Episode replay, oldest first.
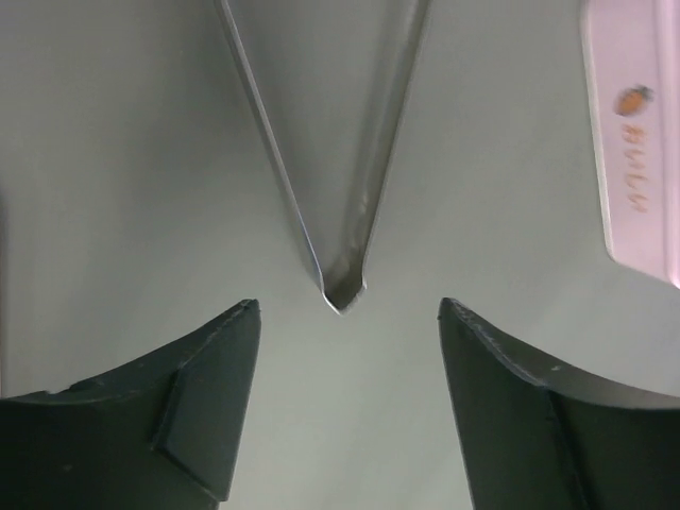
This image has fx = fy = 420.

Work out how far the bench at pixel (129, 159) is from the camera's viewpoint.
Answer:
approx. 0.180 m
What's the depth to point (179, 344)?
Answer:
approx. 0.100 m
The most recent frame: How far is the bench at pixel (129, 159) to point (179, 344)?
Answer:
approx. 0.116 m
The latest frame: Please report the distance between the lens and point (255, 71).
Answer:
approx. 0.182 m
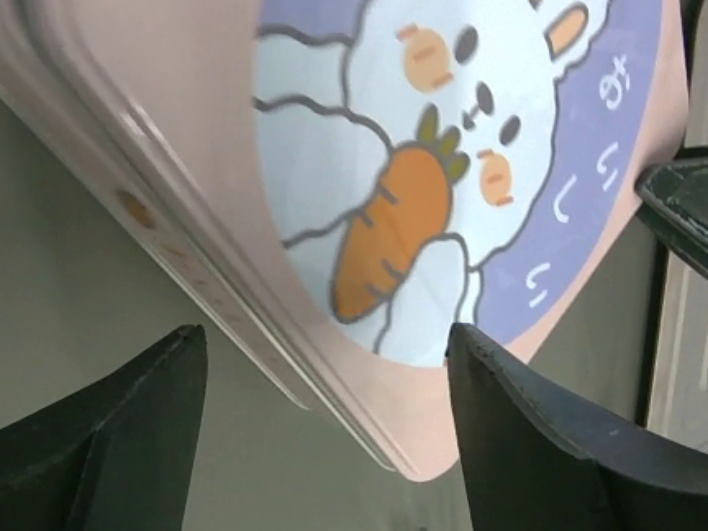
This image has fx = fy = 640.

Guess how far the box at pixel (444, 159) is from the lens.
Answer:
approx. 0.165 m
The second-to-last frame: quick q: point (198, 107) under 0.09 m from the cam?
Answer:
no
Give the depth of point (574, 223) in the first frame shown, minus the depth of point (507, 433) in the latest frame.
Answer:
0.162 m
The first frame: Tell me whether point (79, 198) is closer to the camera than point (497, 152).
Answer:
yes
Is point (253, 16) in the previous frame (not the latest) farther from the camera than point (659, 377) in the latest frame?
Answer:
no
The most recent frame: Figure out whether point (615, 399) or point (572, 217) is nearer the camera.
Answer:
point (572, 217)
